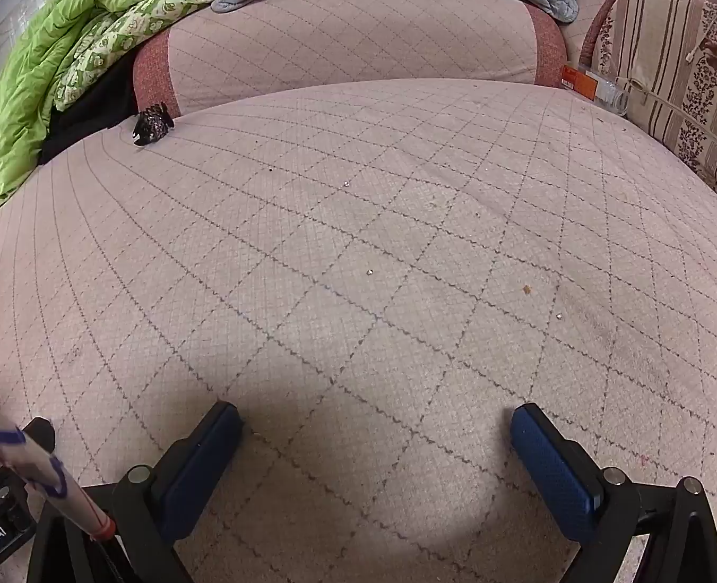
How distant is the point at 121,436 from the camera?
0.10 meters

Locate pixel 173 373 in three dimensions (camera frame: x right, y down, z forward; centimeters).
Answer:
(-8.2, 3.4, 12.3)

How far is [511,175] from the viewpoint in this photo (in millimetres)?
210

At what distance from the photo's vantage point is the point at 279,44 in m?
0.38

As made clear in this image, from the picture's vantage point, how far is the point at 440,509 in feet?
0.28

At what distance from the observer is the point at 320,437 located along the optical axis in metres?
0.10

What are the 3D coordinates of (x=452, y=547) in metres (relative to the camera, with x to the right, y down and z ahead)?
(0.028, 0.078, 0.074)

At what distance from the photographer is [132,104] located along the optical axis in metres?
0.43

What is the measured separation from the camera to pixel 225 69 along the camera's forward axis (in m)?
0.39

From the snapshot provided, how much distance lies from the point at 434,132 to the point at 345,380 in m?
0.23

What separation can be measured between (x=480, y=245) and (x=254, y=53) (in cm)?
46.9

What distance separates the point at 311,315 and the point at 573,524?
0.12m

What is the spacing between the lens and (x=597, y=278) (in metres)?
0.14

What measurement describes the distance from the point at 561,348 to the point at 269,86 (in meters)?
0.52

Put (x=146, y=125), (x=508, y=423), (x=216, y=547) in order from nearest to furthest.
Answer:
1. (x=216, y=547)
2. (x=508, y=423)
3. (x=146, y=125)

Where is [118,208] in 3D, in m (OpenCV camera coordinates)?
(-0.210, -0.075, 0.221)

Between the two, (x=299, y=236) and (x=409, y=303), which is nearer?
(x=409, y=303)

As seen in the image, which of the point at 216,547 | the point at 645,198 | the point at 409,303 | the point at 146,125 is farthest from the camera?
the point at 146,125

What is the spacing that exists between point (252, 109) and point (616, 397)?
0.43m

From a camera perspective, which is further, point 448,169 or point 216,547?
point 448,169

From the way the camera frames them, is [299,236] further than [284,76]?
No

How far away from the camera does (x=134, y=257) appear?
0.18 metres

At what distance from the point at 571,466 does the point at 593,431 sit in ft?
0.16
